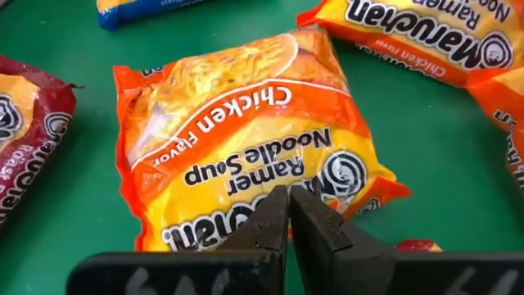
The red packet at column 24, row 140, left of the hand or right of it?
Left.
Determine the axial distance between the fingertips and the red packet at column 24, row 140.
Around 32 millimeters.
